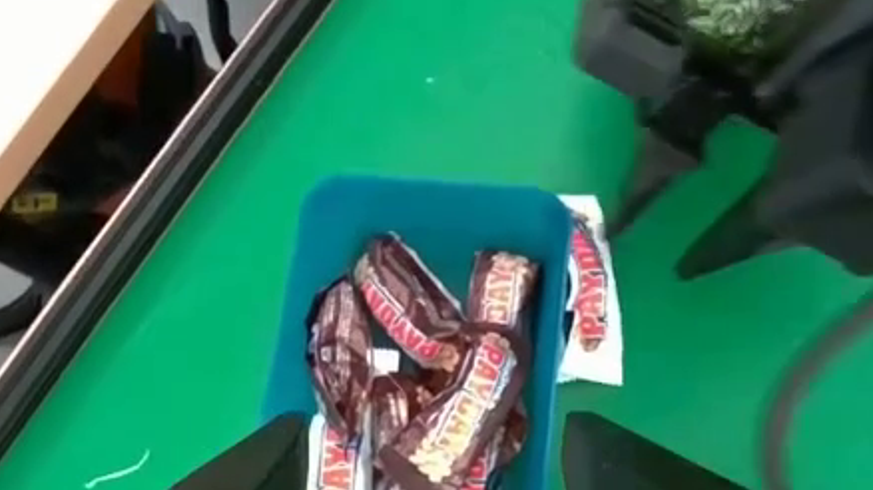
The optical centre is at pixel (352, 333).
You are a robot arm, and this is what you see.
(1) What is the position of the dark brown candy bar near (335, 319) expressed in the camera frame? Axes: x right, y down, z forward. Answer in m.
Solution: (-0.008, -0.007, 0.322)
